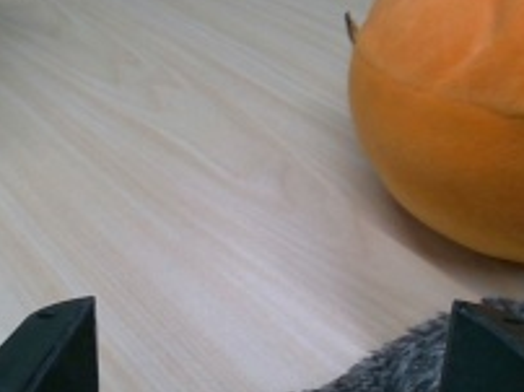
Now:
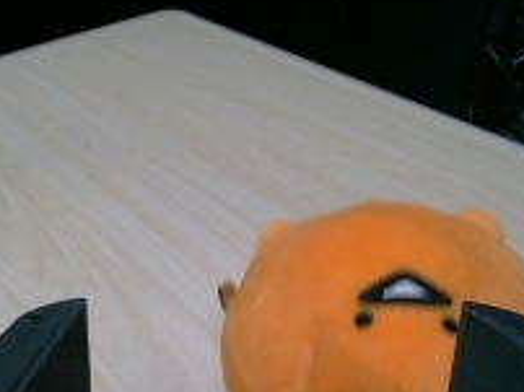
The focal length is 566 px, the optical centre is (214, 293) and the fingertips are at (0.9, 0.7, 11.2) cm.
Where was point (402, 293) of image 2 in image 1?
out of view
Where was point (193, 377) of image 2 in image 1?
[297, 156]
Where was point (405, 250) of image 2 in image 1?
out of view
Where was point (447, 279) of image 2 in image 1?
out of view
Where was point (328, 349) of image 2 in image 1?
out of view
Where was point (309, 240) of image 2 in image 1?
out of view
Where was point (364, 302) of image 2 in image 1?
out of view
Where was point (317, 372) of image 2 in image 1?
[507, 21]
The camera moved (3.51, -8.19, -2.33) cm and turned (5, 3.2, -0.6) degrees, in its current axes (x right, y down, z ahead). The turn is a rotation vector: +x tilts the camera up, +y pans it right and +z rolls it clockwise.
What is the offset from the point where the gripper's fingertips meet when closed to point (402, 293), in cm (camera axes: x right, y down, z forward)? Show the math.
Same point in image 1: out of view, so can't triangulate
Depth ≈ 18.0 cm
Right of the camera = (x − centre x) × depth / focal length = (402 − 214) × 18.0 / 566 = 6.0 cm
Down from the camera = (y − centre y) × depth / focal length = (293 − 293) × 18.0 / 566 = 0.0 cm
From the fingertips = (right, down, depth) − fingertips = (6.0, 0.0, 18.0) − (0.9, 0.7, 11.2) = (5.1, -0.7, 6.8) cm
Between the fingers? no
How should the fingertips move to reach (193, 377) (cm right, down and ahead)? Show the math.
Same point in image 1: (297, 156)
Lens distortion: small
Without the rotation = (297, 156) rotated by (-5, -3.2, 0.6) degrees = (265, 209)
Disparity in y = 209 − 377 = -168 px
Pixels from centre = 209 − 293 = -84 px
Depth = (focal length × move down − pixels from centre × move ahead) / disparity = (566 × (-8.19) − (-84) × (-2.33)) / (-168) = (-4635.54 − 195.72) / (-168) = -4831.26 / (-168) = 28.8 cm
Right of the camera = (x − centre x) × depth / focal length = (193 − 214) × 28.8 / 566 = -1.1 cm
Down from the camera = (y − centre y) × depth / focal length = (377 − 293) × 28.8 / 566 = 4.3 cm
From the fingertips = (right, down, depth) − fingertips = (-1.1, 4.3, 28.8) − (0.9, 0.7, 11.2) = (-2.0, 3.6, 17.6) cm
Between the fingers? no
